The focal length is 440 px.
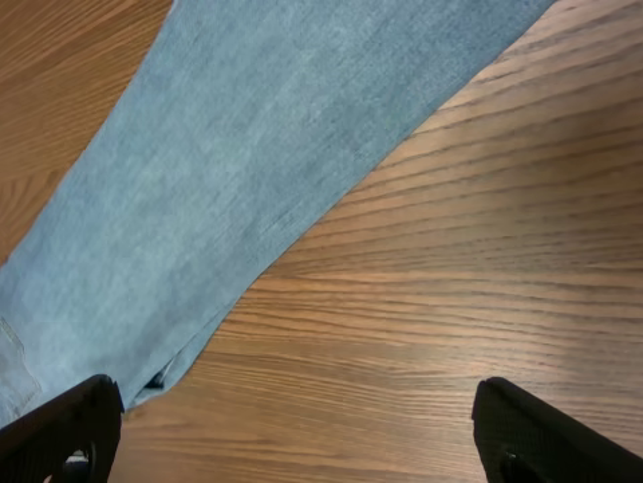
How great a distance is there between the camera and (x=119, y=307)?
43.5 centimetres

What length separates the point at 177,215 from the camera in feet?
1.159

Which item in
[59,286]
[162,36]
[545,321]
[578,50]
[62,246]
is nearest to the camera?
[578,50]

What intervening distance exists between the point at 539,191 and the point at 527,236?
0.085ft

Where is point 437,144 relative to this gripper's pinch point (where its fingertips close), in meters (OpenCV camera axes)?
(0.070, -0.088, 0.151)

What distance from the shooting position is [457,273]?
0.266m

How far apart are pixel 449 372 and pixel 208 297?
0.662 ft

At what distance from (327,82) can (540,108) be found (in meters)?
0.115

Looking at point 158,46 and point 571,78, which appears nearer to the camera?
point 571,78

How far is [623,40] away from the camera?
19.6 centimetres

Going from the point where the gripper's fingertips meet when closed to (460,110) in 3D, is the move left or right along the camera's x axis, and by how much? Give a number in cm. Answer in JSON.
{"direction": "right", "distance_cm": 7.9}

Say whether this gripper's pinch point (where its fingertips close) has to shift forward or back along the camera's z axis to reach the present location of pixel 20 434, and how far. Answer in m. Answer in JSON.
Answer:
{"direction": "back", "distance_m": 0.032}

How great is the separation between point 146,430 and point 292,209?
36.2 centimetres

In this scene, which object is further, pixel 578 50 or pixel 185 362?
pixel 185 362

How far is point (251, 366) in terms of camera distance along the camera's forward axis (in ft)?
1.236

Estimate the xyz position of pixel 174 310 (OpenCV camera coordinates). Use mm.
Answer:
(-137, 64, 398)

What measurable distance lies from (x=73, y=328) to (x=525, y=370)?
1.549 ft

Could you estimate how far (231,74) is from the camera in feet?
0.937

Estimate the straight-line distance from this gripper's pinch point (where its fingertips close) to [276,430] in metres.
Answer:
0.328

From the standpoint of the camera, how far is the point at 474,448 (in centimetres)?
30.4

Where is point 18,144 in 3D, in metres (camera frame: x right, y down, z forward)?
(-0.308, -0.099, 0.421)

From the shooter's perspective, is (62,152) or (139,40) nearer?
(139,40)

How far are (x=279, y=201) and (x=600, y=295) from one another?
197mm

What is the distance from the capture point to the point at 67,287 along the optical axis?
1.533ft

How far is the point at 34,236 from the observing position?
464 millimetres

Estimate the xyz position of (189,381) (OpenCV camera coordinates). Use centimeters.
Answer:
(-13.2, 13.9, 42.6)

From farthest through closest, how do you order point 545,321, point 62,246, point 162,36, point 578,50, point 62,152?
1. point 62,246
2. point 62,152
3. point 162,36
4. point 545,321
5. point 578,50
